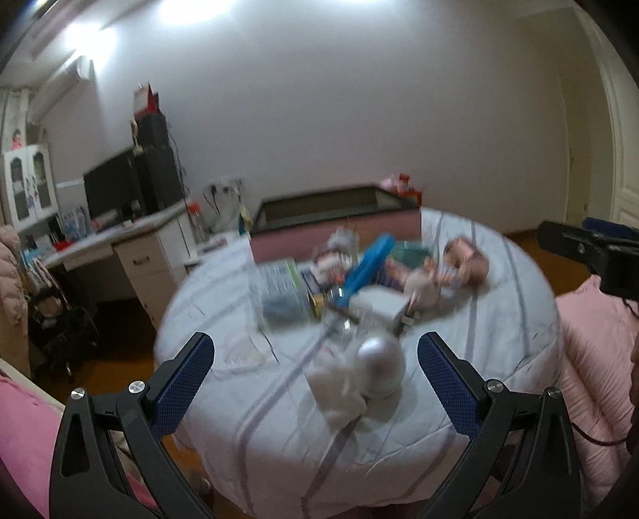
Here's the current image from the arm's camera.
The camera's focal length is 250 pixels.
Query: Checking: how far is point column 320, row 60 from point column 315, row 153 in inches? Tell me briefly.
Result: It's about 25 inches.
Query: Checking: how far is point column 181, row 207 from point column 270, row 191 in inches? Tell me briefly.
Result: It's about 22 inches.
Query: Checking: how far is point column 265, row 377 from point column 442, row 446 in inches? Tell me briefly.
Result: It's about 6 inches.
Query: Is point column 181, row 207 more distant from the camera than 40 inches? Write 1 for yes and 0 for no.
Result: 1
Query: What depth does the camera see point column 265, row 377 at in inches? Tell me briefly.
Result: It's 7 inches away.
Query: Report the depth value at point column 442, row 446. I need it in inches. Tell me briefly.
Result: Looks like 4 inches.
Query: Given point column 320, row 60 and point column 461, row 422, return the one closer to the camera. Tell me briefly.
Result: Point column 461, row 422 is nearer the lens.
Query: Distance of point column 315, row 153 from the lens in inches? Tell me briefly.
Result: Its depth is about 55 inches.
